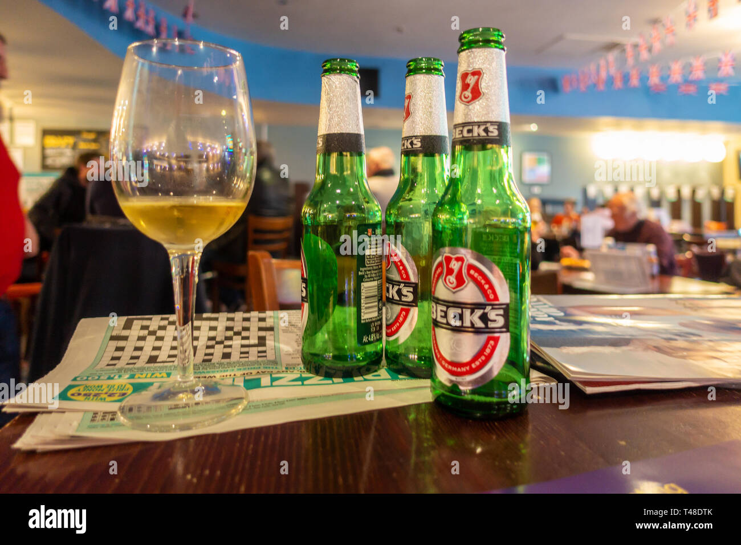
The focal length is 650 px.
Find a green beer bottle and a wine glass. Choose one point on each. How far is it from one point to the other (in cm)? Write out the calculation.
Green beer bottle: pixel (481, 248), depth ≈ 36.5 cm
Wine glass: pixel (182, 196), depth ≈ 36.8 cm
Offset in the image plane ≈ 17.1 cm
Depth offset = 36.8 − 36.5 = 0.3 cm
Straight-line distance = √(offset in the image plane² + depth offset²) = √(17.1² + 0.3²) = 17.1 cm
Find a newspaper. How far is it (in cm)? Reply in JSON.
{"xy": [254, 411], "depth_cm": 36.1}
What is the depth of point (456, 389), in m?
0.36
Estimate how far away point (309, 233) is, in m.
0.45
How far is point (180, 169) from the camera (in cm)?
36.4
